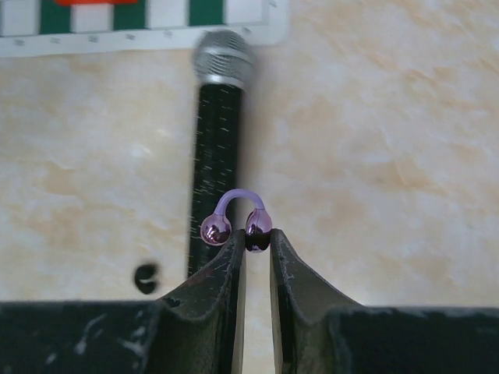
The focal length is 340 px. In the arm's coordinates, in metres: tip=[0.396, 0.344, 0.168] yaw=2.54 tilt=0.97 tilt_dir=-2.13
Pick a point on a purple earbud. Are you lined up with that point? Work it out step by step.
Purple earbud: pixel (216, 226)
Where the gripper would land if it went straight down: (259, 235)
Gap right in the picture ≈ -0.018 m
Gap up in the picture ≈ 0.005 m
Picture right, in the arm's axes = (cos(yaw), sin(yaw)) = (cos(2.54), sin(2.54)) = (-0.824, 0.566)
Picture up, in the arm's axes = (-sin(yaw), cos(yaw)) = (-0.566, -0.824)
Move = gap right · picture right + gap up · picture up = -0.018 · (-0.824, 0.566) + 0.005 · (-0.566, -0.824) = (0.012, -0.014) m
Target = tip + move = (0.396, 0.344) + (0.012, -0.014) = (0.408, 0.330) m
Length of the move = √(0.012² + (-0.014)²) = 0.018 m
Lined up (within 0.02 m)? 0.018 < 0.02, so yes
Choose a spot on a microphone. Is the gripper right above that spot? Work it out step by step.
Microphone: pixel (223, 58)
Where the gripper would land if it went straight down: (259, 235)
Gap right in the picture ≈ -0.036 m
Gap up in the picture ≈ 0.133 m
Picture right, in the arm's axes = (cos(yaw), sin(yaw)) = (cos(2.54), sin(2.54)) = (-0.824, 0.566)
Picture up, in the arm's axes = (-sin(yaw), cos(yaw)) = (-0.566, -0.824)
Move = gap right · picture right + gap up · picture up = -0.036 · (-0.824, 0.566) + 0.133 · (-0.566, -0.824) = (-0.046, -0.130) m
Target = tip + move = (0.396, 0.344) + (-0.046, -0.130) = (0.350, 0.214) m
Length of the move = √((-0.046)² + (-0.130)²) = 0.138 m
Lined up (within 0.02 m)? 0.138 ≥ 0.02, so no
